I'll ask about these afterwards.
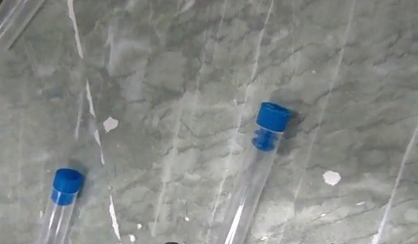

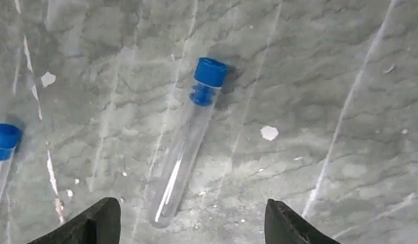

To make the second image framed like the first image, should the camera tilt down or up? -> up
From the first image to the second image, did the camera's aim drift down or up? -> down
